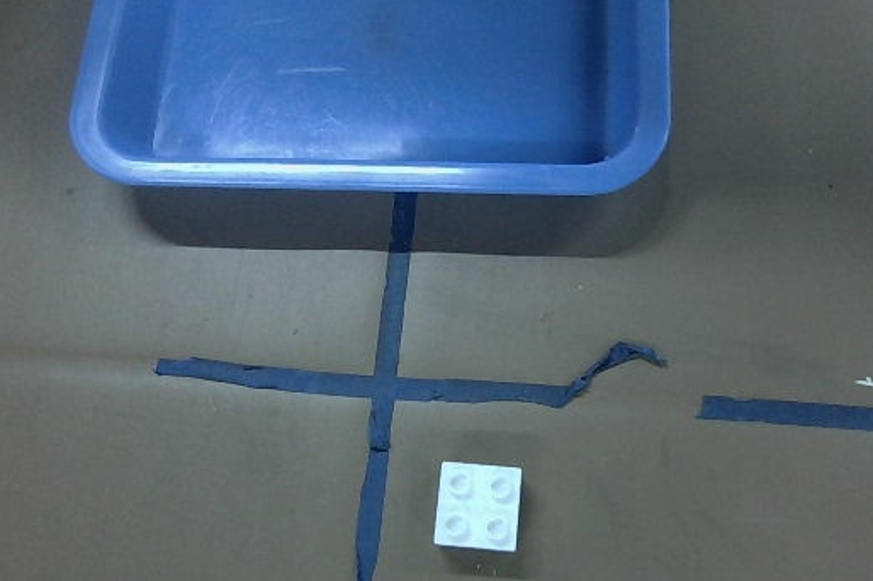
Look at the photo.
- Is the white block at (479,493) narrow enough to fit between gripper fingers that open to 50 millimeters?
- yep
- Relative to the photo, should the white block at (479,493) be pushed down or up so it arrives at the blue tray at (464,67)?
- up
